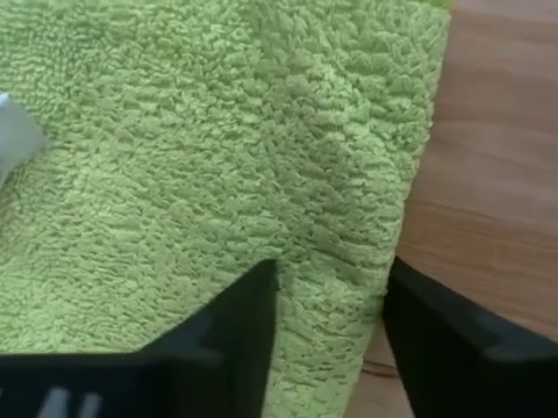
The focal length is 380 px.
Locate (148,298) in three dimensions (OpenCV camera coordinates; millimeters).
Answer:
(-43, 30, 126)

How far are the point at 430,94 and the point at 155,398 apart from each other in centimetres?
9.0

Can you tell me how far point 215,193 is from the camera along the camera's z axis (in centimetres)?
11.5

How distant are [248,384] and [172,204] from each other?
6.6 centimetres

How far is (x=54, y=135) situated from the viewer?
13.0 cm

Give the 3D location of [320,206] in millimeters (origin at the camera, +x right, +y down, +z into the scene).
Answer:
(12, -1, 104)

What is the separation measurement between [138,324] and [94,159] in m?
0.057

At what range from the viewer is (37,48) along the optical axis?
0.417ft

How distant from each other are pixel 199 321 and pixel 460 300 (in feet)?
0.173

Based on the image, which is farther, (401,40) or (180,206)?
(180,206)

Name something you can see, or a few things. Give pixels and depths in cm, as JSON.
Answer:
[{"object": "cloth", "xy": [327, 304], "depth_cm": 10.4}]

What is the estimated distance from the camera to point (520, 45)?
3.51 inches

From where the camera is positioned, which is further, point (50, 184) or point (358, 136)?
point (50, 184)

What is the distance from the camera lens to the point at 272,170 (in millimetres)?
109

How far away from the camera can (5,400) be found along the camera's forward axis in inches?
1.45

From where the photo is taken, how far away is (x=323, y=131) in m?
0.099

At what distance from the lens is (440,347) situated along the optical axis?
0.069 m

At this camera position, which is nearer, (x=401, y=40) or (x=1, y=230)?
(x=401, y=40)
